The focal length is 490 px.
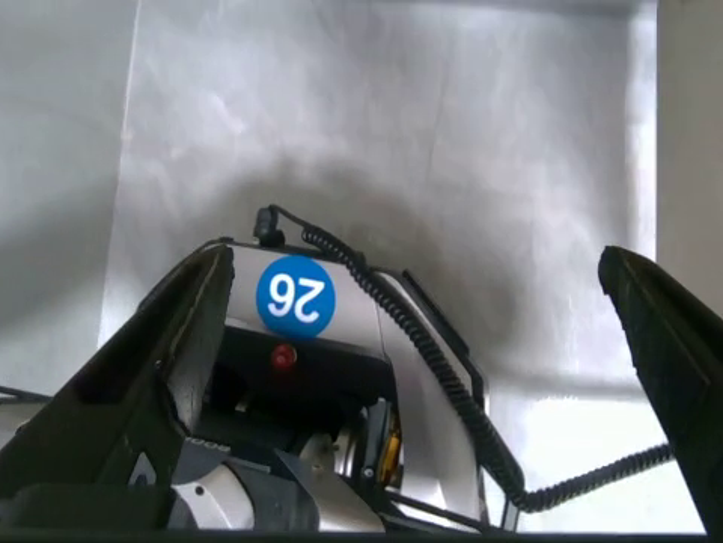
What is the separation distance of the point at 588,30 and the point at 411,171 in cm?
32.3

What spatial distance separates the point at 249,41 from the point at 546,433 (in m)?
0.789

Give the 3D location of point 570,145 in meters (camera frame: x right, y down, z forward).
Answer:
(0.307, -0.185, 0.711)

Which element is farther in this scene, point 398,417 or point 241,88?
point 241,88

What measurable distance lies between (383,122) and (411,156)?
7.1 cm

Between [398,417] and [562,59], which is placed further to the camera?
[562,59]

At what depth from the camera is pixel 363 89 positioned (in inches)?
30.83

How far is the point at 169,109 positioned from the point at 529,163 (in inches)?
24.01

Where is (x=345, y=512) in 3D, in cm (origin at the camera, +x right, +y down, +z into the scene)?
(-1.3, 19.9, 40.7)

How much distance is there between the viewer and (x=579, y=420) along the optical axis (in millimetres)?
724

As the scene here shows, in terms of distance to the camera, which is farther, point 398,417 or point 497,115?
point 497,115

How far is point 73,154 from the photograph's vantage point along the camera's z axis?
0.800 meters

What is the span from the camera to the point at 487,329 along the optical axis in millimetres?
750

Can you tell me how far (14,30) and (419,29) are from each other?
1.857ft

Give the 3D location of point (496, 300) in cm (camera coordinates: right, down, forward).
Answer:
(20.5, 4.5, 74.4)

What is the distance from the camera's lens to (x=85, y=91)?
0.799 metres

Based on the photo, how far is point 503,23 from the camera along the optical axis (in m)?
0.725

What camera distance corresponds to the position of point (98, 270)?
2.940ft

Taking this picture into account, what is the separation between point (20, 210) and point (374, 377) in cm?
58.5

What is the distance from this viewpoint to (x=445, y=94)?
752 millimetres

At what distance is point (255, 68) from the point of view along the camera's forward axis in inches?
32.50
